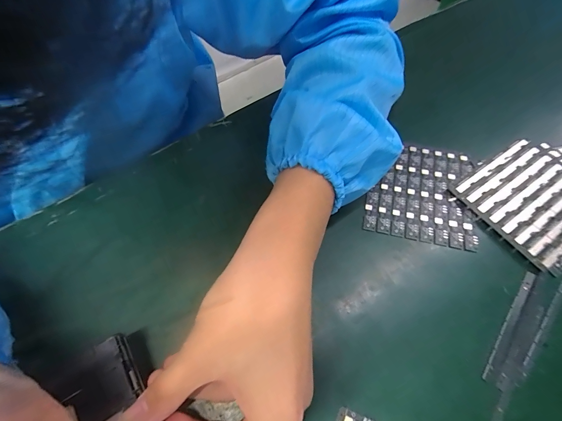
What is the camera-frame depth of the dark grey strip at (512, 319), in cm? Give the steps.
Edge pixels: (531, 271), (487, 380)
Physical size across the line of sight ~ 8.8 cm
Apparent size = sqrt((531 - 487)**2 + (380 - 271)**2) = 118 px
Focal length ~ 300 px
Distance = focal length * physical size / apparent size = 300 * 8.8 / 118 = 22.4 cm
